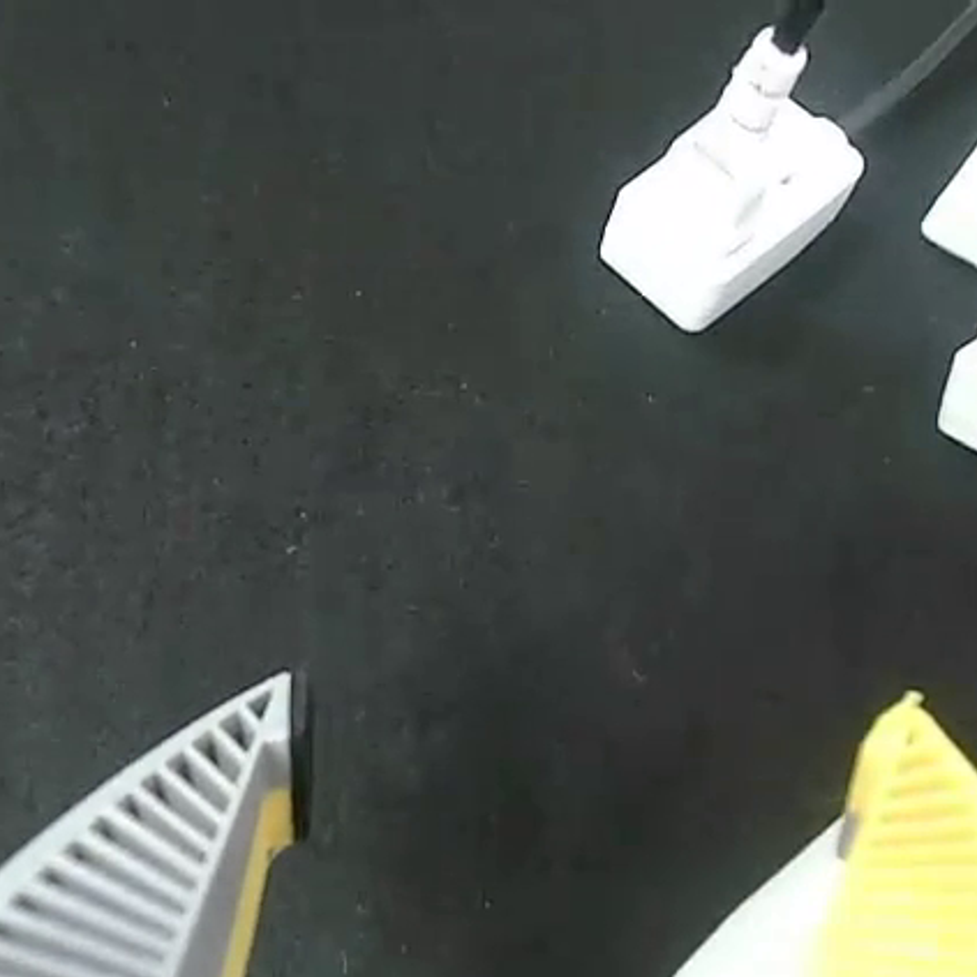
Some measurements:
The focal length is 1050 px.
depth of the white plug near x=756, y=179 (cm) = 19.8
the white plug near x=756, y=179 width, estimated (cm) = 4.8
